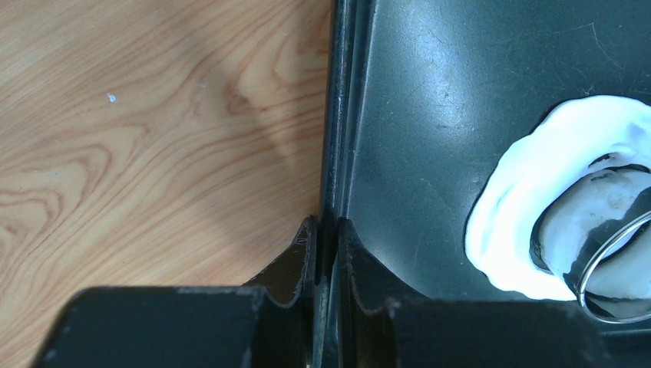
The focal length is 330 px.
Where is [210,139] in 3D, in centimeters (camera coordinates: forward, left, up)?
(12.8, 4.7, 1.8)

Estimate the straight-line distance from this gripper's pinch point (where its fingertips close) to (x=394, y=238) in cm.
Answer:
3.4

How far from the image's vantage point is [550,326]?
0.104ft

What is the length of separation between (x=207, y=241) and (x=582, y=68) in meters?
0.173

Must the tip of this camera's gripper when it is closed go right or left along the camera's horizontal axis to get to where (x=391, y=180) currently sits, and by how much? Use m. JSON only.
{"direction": "right", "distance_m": 0.027}

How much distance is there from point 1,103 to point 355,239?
5.13 inches

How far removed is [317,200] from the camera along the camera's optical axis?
14.7cm

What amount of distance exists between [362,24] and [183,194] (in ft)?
0.318

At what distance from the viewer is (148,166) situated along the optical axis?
13.0 cm

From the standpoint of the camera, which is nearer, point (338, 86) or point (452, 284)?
point (338, 86)

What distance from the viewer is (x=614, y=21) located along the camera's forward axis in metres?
0.125

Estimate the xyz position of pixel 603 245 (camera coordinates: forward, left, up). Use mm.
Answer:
(140, -116, -25)

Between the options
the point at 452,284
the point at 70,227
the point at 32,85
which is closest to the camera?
the point at 32,85

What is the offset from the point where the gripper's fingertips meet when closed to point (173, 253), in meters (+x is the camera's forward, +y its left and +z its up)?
(0.001, 0.071, -0.013)

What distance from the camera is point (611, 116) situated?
13.9 centimetres

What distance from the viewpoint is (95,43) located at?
0.108 meters

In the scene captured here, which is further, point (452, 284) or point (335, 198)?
point (452, 284)

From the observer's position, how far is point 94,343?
0.098ft

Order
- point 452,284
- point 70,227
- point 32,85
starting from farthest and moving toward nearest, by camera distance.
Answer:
1. point 452,284
2. point 70,227
3. point 32,85

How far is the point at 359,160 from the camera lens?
139mm

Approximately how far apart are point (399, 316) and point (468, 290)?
0.170 meters

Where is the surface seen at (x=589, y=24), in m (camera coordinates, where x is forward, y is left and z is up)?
(0.124, -0.097, 0.061)

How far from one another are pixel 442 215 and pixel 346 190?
0.049m

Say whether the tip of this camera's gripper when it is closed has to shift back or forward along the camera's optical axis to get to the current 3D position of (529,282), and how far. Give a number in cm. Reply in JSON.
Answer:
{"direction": "forward", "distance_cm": 2.7}

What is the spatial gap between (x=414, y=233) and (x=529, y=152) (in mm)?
62

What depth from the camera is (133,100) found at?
4.64 inches

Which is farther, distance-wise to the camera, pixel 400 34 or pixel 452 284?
pixel 452 284
